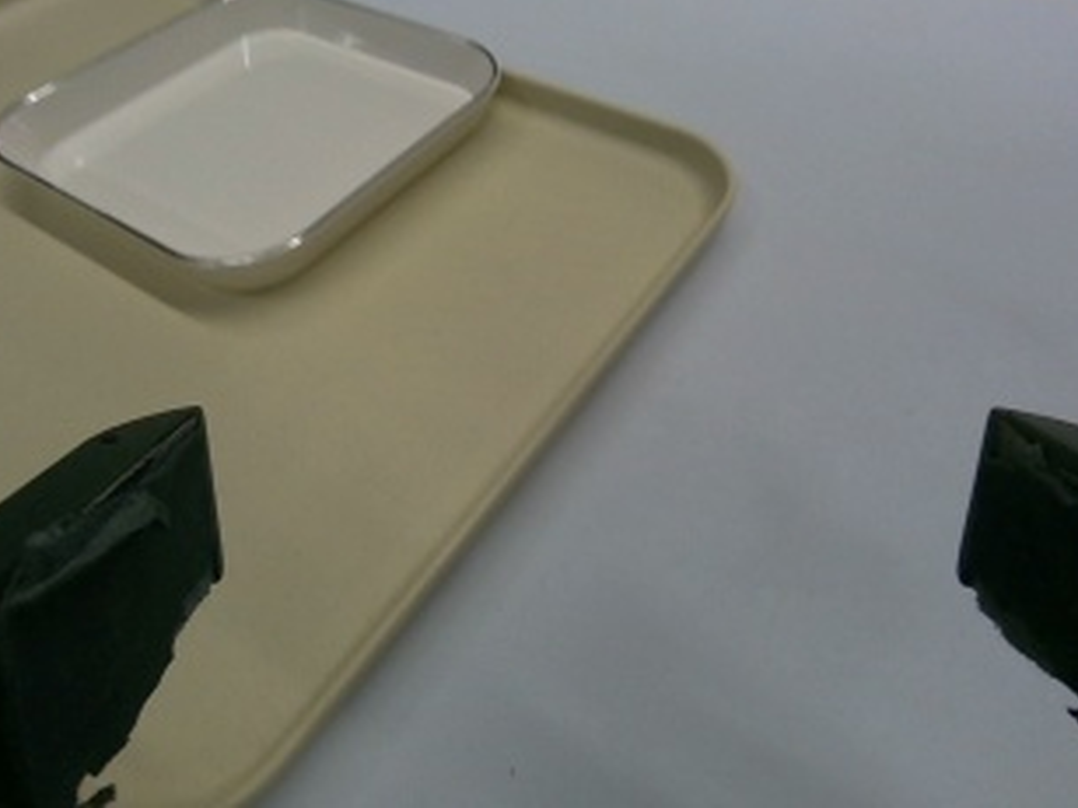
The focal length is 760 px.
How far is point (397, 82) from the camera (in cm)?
31.9
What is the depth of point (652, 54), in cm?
33.3
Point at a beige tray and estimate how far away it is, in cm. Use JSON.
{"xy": [383, 379], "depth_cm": 22.1}
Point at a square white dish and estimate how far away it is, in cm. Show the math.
Location: (236, 134)
Endpoints: (104, 212), (450, 36)
Span in the image = √((450 − 104)² + (212 − 36)²) = 388 px
Physical span ≈ 15.1 cm
Depth = focal length × physical span ÷ span in the image = 760 × 15.1 ÷ 388 = 29.6 cm
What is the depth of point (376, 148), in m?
0.291
